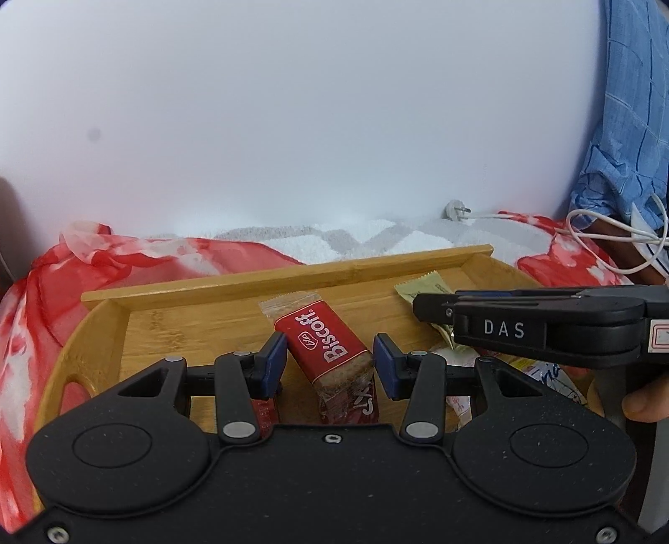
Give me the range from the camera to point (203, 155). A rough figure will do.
about 338 millimeters
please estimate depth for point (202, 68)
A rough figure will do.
about 278 millimeters
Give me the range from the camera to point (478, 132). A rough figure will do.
about 408 millimeters
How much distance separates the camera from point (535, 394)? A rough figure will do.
about 68 millimeters
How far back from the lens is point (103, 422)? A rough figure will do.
about 50 millimeters
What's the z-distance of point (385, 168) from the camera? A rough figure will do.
about 411 millimeters
